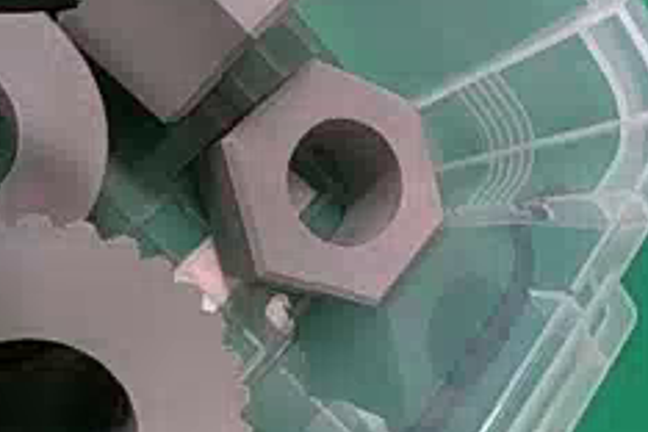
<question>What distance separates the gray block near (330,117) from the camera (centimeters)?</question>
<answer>The camera is 22.8 centimeters from the gray block near (330,117).</answer>
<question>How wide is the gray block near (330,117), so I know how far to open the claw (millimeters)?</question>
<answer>Around 93 millimeters across.</answer>
